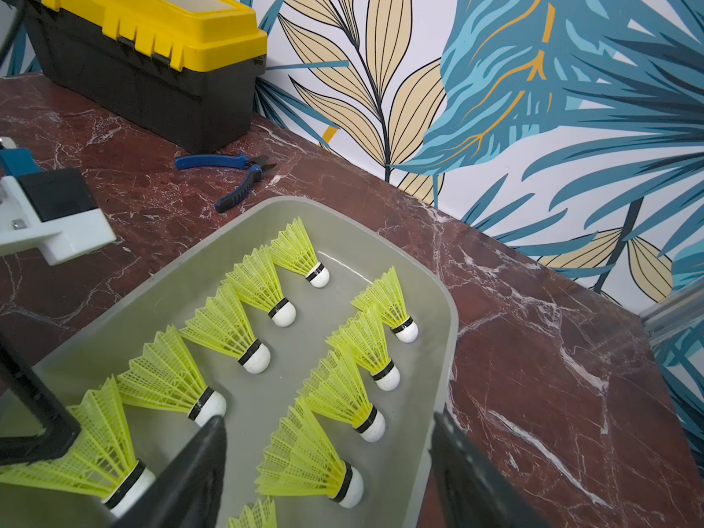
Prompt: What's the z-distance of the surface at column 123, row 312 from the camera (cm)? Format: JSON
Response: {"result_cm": 22.0}

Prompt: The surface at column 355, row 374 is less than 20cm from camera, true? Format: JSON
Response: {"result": false}

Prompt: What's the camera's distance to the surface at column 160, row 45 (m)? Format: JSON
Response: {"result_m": 0.345}

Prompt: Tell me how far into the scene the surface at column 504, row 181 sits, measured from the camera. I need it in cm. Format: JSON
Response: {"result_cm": 55.4}

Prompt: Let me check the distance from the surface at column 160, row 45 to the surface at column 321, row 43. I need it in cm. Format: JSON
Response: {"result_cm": 28.7}

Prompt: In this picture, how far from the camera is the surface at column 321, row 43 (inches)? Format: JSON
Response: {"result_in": 20.9}

